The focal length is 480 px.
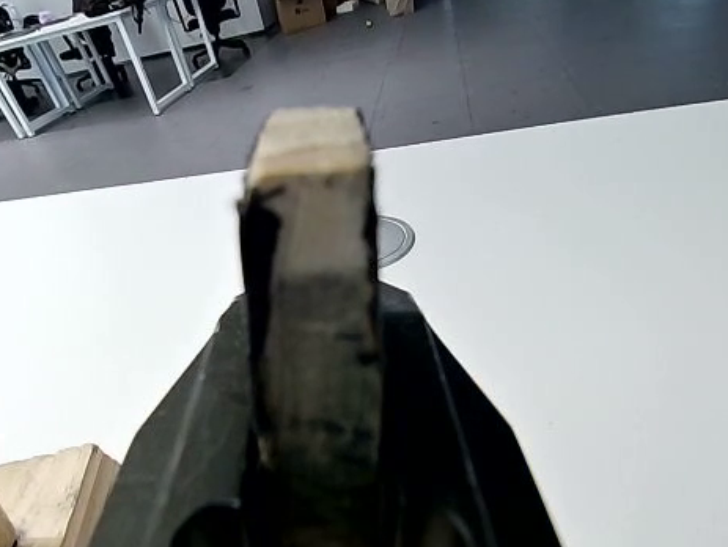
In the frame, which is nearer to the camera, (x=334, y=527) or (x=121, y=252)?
(x=334, y=527)

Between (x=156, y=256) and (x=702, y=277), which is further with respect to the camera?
(x=156, y=256)

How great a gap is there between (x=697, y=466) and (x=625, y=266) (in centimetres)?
10.2

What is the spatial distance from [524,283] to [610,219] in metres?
0.07

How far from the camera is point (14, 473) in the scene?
16.2cm

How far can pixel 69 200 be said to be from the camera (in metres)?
0.43

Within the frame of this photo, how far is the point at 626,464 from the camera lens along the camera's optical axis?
163 millimetres

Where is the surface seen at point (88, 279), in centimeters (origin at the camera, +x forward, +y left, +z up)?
(31.5, 18.9, -0.4)

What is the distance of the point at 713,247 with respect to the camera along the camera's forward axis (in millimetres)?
236

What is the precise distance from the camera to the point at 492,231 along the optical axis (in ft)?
0.90

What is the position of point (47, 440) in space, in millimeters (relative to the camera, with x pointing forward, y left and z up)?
(203, 139, -74)

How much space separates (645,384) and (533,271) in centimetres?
7.5

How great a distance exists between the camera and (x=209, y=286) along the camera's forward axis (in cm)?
28.1

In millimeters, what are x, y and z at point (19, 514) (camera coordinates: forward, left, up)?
(150, 112, -79)

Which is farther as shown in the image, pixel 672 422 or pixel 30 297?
pixel 30 297

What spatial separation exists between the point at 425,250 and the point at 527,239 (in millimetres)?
54

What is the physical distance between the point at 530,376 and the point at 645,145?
205 mm

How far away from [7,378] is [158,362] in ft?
0.30

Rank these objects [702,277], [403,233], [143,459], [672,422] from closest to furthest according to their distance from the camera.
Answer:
[143,459] < [672,422] < [702,277] < [403,233]

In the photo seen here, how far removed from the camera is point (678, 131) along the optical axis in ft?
1.06

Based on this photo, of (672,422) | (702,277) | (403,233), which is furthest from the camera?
(403,233)

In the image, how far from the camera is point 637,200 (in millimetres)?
275

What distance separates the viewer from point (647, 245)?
24.5cm
